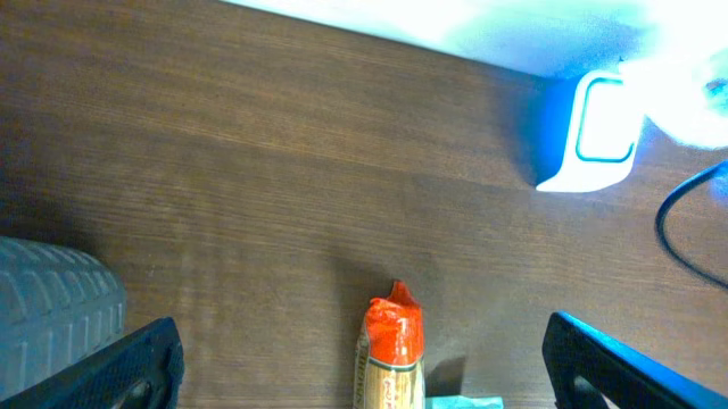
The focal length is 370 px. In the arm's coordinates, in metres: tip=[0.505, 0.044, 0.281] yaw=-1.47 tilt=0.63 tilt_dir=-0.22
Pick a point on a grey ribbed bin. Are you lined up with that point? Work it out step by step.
Grey ribbed bin: pixel (61, 293)
Where the gripper would land if lowered straight down: (300, 276)
Offset right in the image ≈ -0.155 m
Offset up in the image ≈ -0.005 m
Image right, in the arm's axes = (cos(yaw), sin(yaw)) = (cos(-1.47), sin(-1.47)) = (0.101, -0.995)
Image up, in the arm's axes = (-sin(yaw), cos(yaw)) = (0.995, 0.101)
Move = offset right × image right + offset up × image up = -0.155 × (0.101, -0.995) + (-0.005) × (0.995, 0.101) = (-0.021, 0.154) m
Goal = tip + move = (0.505, 0.044) + (-0.021, 0.154) = (0.484, 0.198) m
Length of the move = √((-0.021)² + 0.154²) = 0.155 m
Lined up (within 0.02 m)? 0.155 ≥ 0.02, so no
